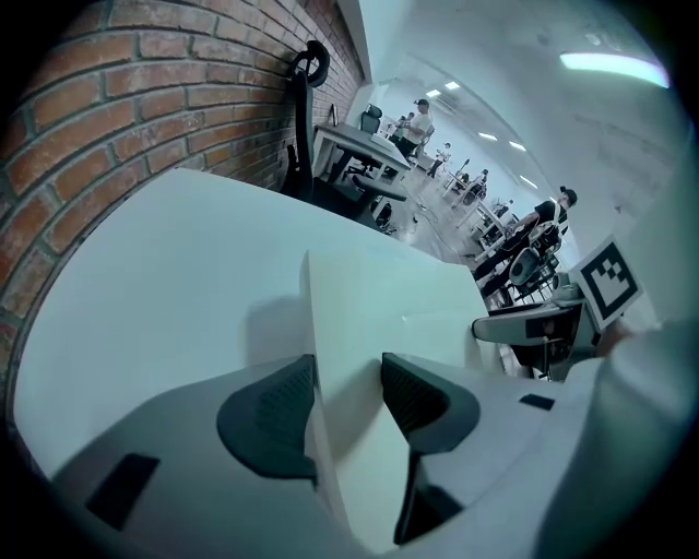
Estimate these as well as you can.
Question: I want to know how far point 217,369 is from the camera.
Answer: about 127 millimeters

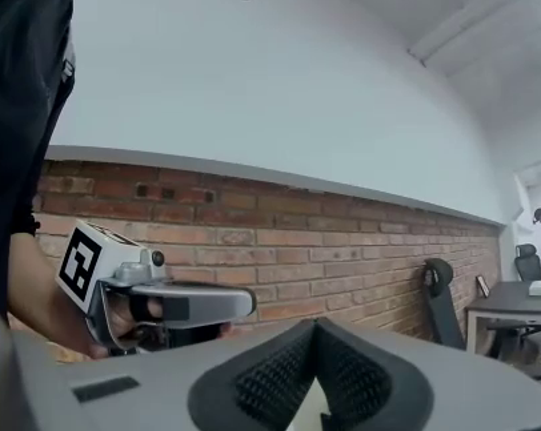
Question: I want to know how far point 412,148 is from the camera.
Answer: about 808 millimeters

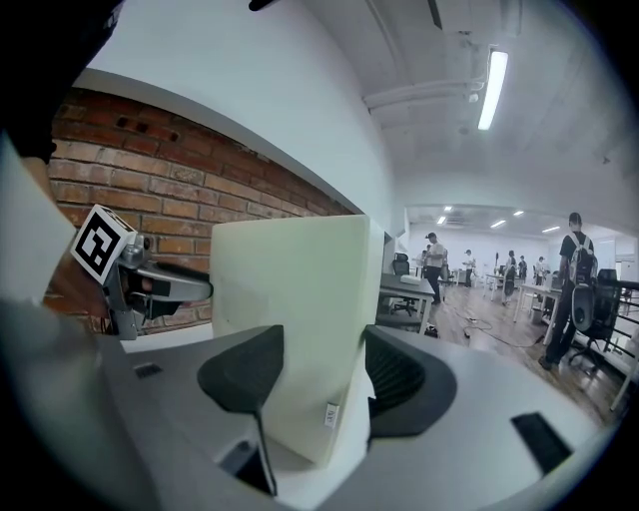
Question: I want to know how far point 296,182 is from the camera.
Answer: about 777 millimeters

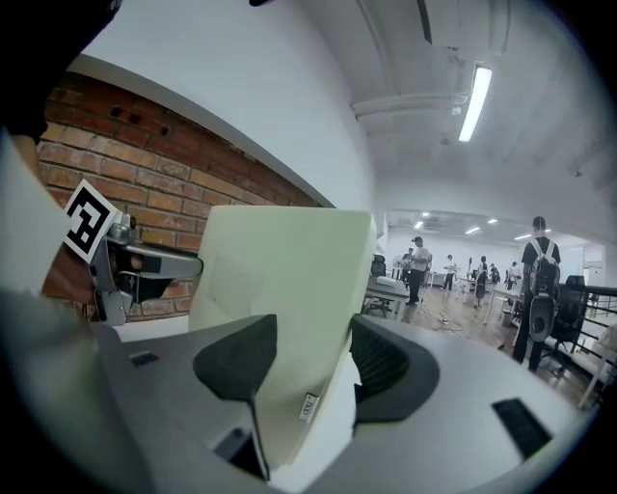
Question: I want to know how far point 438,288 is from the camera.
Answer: about 3868 millimeters

